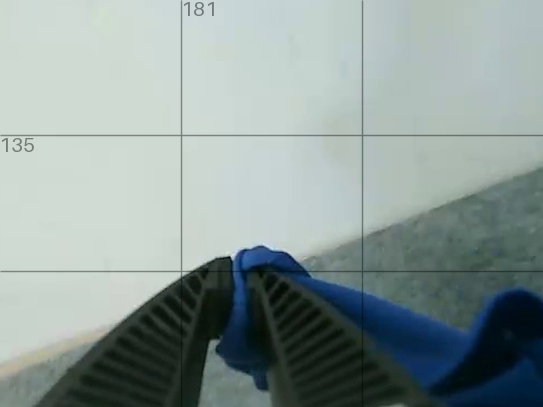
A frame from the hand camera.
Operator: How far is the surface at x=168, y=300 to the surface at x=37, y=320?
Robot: Roughly 30.4 cm
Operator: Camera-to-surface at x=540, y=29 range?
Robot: Roughly 26.9 cm
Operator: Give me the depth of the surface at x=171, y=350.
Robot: Roughly 9.7 cm
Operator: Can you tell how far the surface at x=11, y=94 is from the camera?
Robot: Roughly 24.6 cm
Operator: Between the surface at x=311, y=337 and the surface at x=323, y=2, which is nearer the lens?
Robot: The surface at x=311, y=337
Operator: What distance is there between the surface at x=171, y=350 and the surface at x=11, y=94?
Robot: Roughly 20.3 cm
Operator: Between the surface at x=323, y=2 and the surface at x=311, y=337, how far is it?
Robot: Roughly 19.0 cm
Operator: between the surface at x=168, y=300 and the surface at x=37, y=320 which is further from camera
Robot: The surface at x=37, y=320
